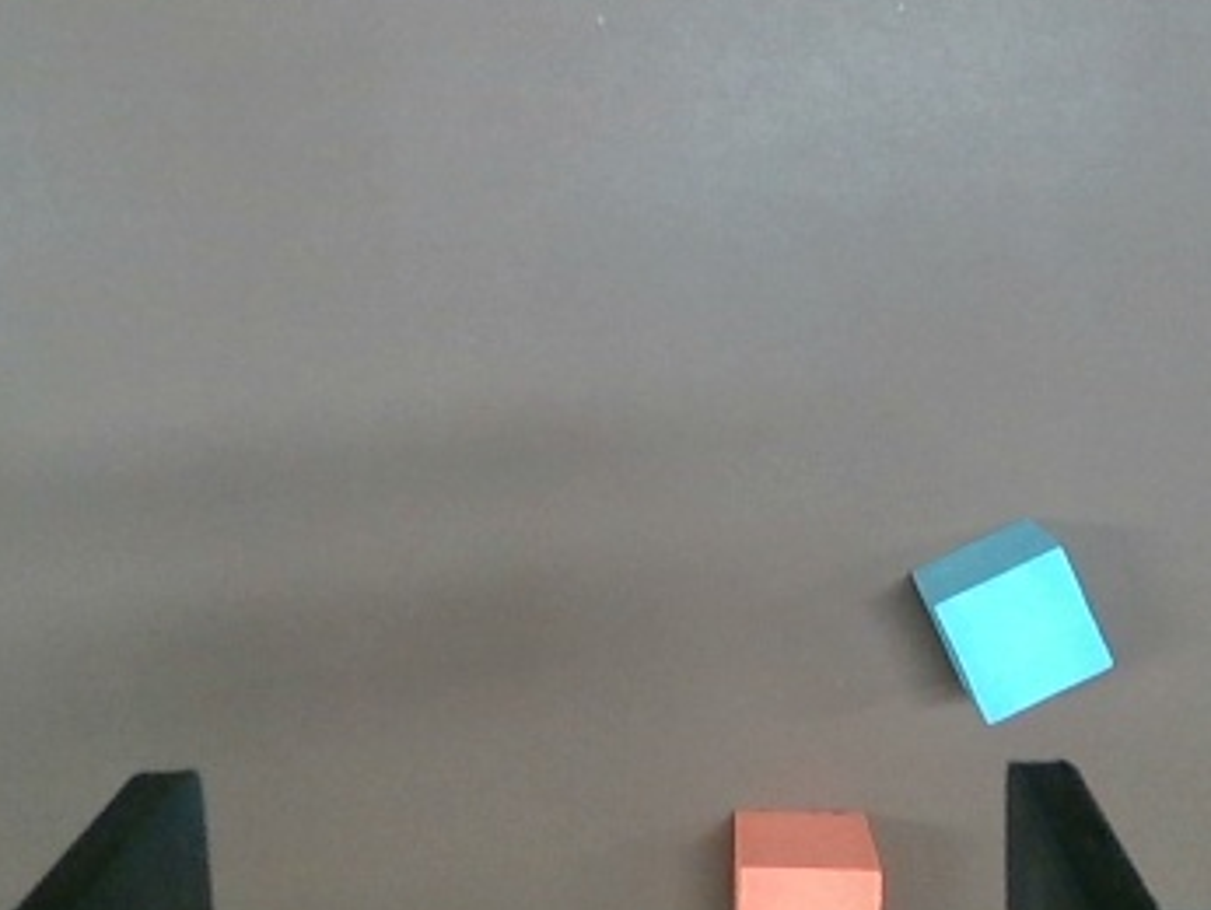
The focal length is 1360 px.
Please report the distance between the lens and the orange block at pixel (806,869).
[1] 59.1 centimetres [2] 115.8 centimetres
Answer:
[1] 59.1 centimetres
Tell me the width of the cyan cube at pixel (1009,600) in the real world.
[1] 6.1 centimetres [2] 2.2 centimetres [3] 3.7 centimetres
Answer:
[1] 6.1 centimetres
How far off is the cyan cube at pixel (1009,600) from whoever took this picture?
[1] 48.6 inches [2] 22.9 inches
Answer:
[2] 22.9 inches
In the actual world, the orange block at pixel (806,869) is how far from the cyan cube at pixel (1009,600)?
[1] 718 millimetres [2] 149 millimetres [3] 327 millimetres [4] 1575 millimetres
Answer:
[2] 149 millimetres
